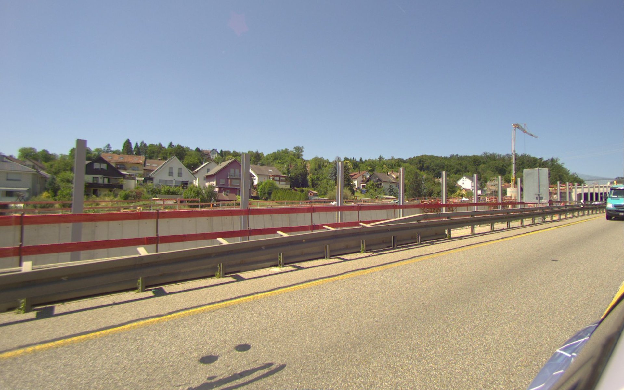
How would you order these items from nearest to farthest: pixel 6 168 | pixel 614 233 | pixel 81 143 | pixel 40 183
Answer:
pixel 81 143, pixel 614 233, pixel 6 168, pixel 40 183

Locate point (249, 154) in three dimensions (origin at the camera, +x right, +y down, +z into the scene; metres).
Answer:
(-2.12, -1.31, 11.82)

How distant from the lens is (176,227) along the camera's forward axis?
30818 mm

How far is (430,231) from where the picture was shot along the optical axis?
1091 centimetres

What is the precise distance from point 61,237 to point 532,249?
3022 cm

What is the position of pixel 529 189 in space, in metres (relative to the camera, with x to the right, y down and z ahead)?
(13.67, -0.10, 19.87)

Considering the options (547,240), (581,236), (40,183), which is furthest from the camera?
(40,183)

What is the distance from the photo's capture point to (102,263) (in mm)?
26460

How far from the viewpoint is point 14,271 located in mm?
23088

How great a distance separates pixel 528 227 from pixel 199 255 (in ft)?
88.8

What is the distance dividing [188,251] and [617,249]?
1186 inches

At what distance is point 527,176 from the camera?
19936 mm

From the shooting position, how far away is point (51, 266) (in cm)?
2441

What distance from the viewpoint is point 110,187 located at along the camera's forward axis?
69.6m

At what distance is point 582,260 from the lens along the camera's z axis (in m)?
7.43

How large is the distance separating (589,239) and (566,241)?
4.80ft

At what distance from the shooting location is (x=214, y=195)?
5533 centimetres

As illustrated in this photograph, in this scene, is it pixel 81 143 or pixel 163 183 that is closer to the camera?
pixel 81 143

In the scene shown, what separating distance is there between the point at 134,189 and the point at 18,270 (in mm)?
48691

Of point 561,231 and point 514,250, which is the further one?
point 561,231

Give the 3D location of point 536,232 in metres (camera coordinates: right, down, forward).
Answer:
(9.21, 1.59, 13.00)

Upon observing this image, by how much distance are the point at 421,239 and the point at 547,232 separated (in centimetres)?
682

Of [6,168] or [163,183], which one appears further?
[163,183]
